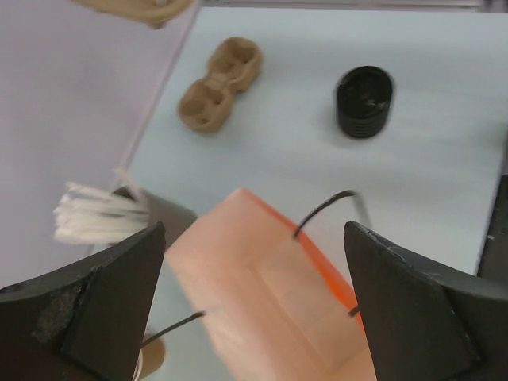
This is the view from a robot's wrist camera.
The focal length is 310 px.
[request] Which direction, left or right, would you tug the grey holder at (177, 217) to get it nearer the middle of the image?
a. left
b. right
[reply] b
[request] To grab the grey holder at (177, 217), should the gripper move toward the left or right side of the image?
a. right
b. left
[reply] b
